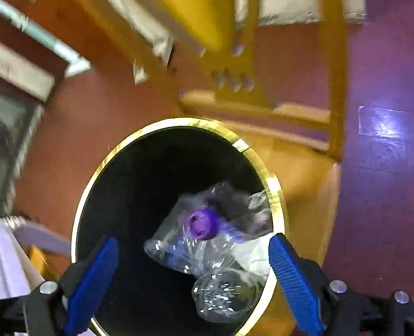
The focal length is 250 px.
If you stretched a string from the purple cap at column 202, row 223 straight to the bin at column 127, row 185, how long would it be in inches? Digits only. -> 4.2
Need depth of the bin at column 127, row 185 from the camera. Answer in inches. Digits only. -> 11.9
Quick check: how far is the surface at column 128, row 274 from the surface at column 103, row 21 in inches? Digits only. -> 16.6
distance from camera to the purple cap at column 202, row 223 in inches? Digits only. -> 11.6
Measure the surface at column 20, row 92 to the surface at column 359, row 180, straight line. Answer in inches. Digits only. -> 119.1
